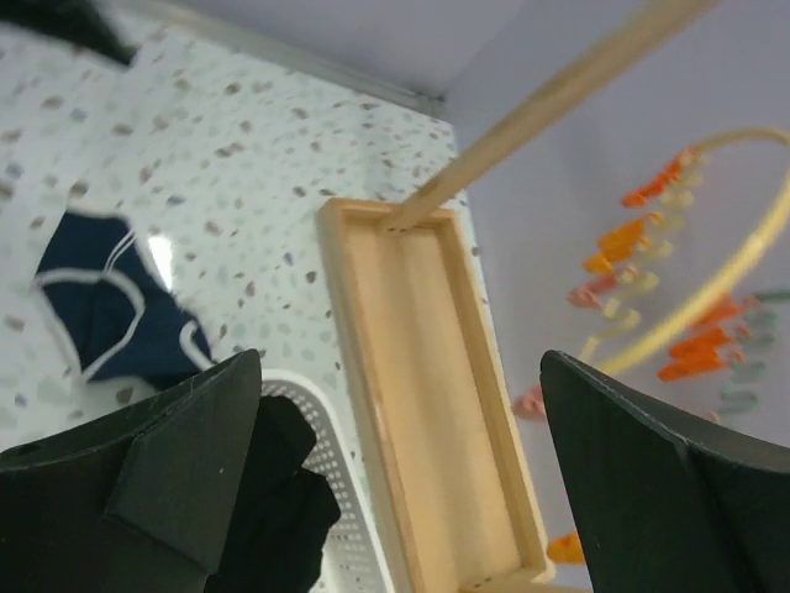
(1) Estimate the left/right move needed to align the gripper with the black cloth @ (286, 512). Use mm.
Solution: Left by 111 millimetres
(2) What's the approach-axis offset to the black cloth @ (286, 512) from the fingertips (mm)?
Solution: 61 millimetres
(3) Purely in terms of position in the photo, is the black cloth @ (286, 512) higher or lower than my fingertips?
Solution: Lower
